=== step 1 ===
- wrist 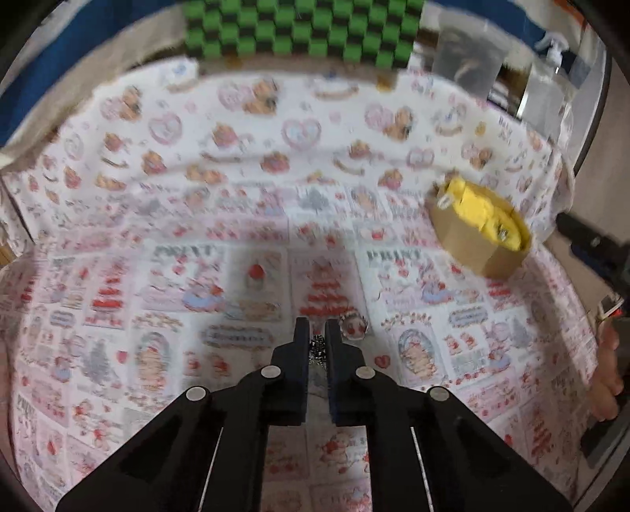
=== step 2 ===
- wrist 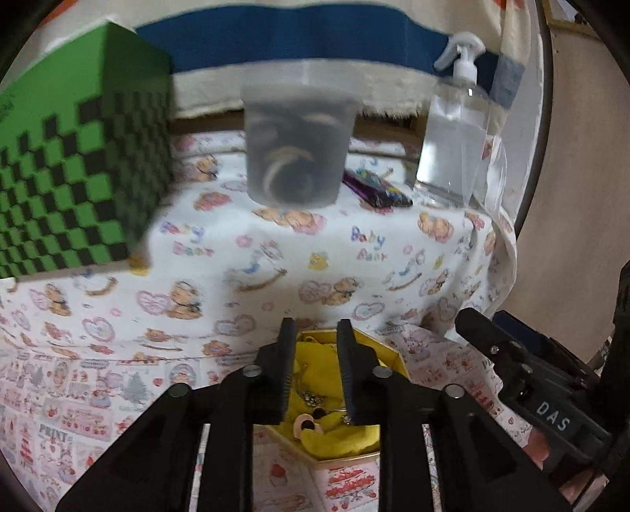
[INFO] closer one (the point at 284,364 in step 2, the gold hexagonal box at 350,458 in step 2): point at 284,364 in step 2
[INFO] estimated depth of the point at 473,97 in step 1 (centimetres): 17.6
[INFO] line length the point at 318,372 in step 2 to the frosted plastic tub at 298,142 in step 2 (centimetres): 18.1
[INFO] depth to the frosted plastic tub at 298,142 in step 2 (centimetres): 14.6
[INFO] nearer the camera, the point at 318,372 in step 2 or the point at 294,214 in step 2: point at 294,214 in step 2
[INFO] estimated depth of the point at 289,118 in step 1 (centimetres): 19.0
